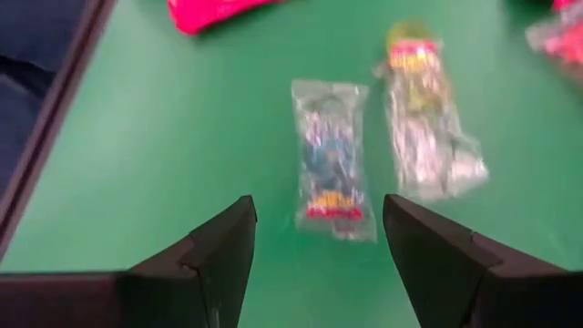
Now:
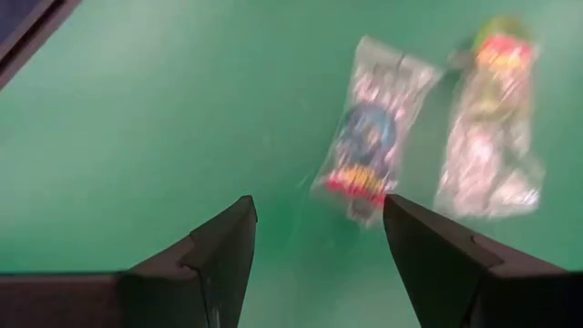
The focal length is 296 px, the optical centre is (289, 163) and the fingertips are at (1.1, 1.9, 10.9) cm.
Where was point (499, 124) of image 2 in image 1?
[431, 114]
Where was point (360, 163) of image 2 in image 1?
[327, 189]
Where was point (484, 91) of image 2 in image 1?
[407, 90]
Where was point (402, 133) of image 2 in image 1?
[355, 149]
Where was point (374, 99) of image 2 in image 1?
[320, 129]
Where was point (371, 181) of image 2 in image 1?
[341, 201]
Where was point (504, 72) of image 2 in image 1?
[418, 69]
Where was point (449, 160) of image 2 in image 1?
[400, 158]
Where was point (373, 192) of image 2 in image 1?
[347, 210]
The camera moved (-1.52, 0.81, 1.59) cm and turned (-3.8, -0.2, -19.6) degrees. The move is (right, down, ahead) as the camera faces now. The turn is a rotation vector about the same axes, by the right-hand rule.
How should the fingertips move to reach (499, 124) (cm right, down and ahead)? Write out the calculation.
Same point in image 1: (431, 114)
Lens distortion: small
Without the rotation = (431, 114) rotated by (3.8, 0.2, 19.6) degrees = (445, 145)
Shift in x = 445 - 499 = -54 px
Pixels from centre = 445 - 289 = 156 px
Depth = (focal length * move right - pixels from centre * move ahead) / shift = (296 * (-1.52) - 156 * 1.59) / (-54) = (-449.92 - 248.04) / (-54) = -697.96 / (-54) = 12.9 cm
Right of the camera = (x - centre x) * depth / focal length = (499 - 289) * 12.9 / 296 = 9.2 cm
Down from the camera = (y - centre y) * depth / focal length = (124 - 163) * 12.9 / 296 = -1.7 cm
Offset = (right, down, depth) - fingertips = (9.2, -1.7, 12.9) - (1.1, 1.9, 10.9) = (8.1, -3.6, 2.0) cm
Would the fingertips close on that exact spot? no
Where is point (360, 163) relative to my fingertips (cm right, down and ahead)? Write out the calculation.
Same point in image 1: (327, 189)
Lens distortion: small
Without the rotation = (327, 189) rotated by (3.8, 0.2, 19.6) degrees = (320, 181)
Shift in x = 320 - 360 = -40 px
Pixels from centre = 320 - 289 = 31 px
Depth = (focal length * move right - pixels from centre * move ahead) / shift = (296 * (-1.52) - 31 * 1.59) / (-40) = (-449.92 - 49.29) / (-40) = -499.21 / (-40) = 12.5 cm
Right of the camera = (x - centre x) * depth / focal length = (360 - 289) * 12.5 / 296 = 3.0 cm
Down from the camera = (y - centre y) * depth / focal length = (163 - 163) * 12.5 / 296 = 0.0 cm
Offset = (right, down, depth) - fingertips = (3.0, 0.0, 12.5) - (1.1, 1.9, 10.9) = (1.9, -1.9, 1.6) cm
Would the fingertips close on that exact spot? no
